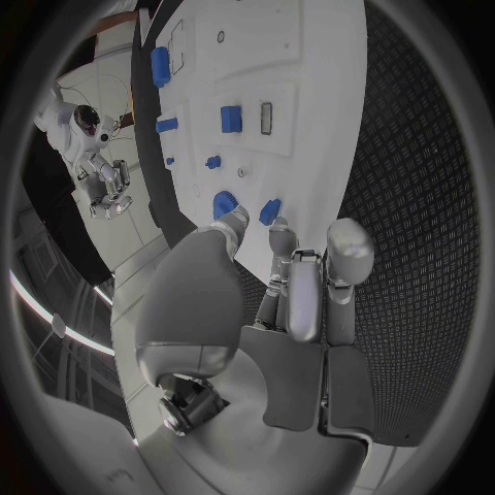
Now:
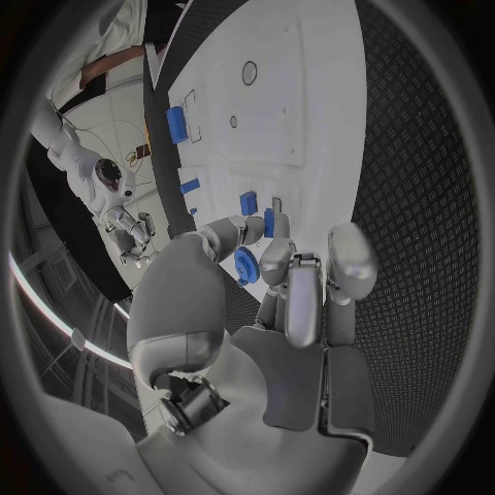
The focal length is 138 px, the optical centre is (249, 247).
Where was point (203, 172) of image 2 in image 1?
[183, 107]
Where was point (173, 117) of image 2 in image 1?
[157, 54]
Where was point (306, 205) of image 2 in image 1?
[303, 107]
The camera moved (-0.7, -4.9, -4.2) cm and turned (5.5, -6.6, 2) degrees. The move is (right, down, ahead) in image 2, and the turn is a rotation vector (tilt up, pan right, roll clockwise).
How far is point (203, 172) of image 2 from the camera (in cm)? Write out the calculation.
Same point in image 1: (183, 107)
Lens distortion: too large to triangulate
Estimated depth ≈ 22.6 cm
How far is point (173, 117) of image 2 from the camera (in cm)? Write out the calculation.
Same point in image 1: (157, 54)
Lens distortion: too large to triangulate
Estimated depth ≈ 19.9 cm
